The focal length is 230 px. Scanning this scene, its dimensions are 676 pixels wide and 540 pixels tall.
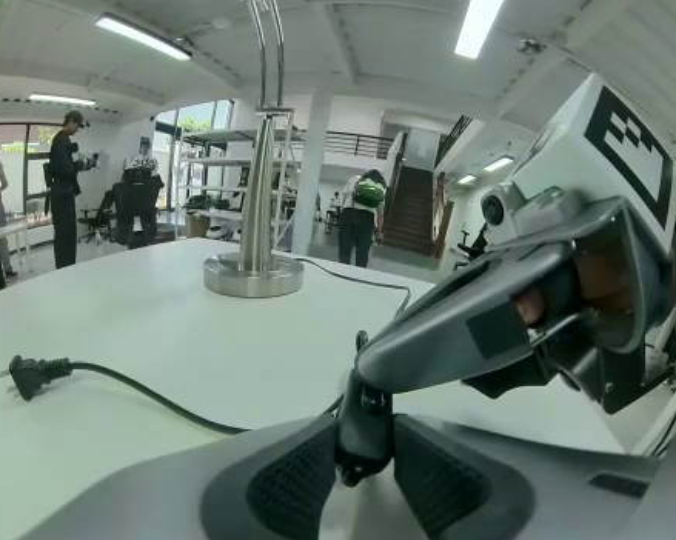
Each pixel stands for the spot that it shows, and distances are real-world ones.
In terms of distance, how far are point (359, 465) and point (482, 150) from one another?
532.2 cm

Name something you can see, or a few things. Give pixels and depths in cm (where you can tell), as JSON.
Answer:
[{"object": "white table", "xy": [143, 328], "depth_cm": 18.5}, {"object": "loose plug", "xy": [28, 371]}, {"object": "desk lamp", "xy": [265, 116], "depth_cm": 29.1}]

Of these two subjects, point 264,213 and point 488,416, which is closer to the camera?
point 488,416

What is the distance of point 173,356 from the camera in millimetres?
159

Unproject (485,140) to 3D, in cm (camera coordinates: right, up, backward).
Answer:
(249.4, 235.7, -342.4)

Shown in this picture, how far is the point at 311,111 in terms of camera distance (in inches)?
120.89

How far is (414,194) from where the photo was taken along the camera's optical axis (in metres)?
6.650

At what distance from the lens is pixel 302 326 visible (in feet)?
0.783

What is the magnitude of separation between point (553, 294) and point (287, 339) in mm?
202

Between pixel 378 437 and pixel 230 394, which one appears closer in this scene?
pixel 378 437

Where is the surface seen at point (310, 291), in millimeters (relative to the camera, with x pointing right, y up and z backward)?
(-41, -31, -340)

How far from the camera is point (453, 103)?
263.0 cm

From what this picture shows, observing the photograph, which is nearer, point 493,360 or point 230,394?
point 493,360

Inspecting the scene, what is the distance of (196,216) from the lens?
324.9 centimetres

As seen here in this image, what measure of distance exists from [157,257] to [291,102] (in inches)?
237.40

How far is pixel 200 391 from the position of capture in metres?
0.131

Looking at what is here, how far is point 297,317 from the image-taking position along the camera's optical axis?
0.840 feet

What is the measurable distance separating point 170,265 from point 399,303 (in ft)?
1.298
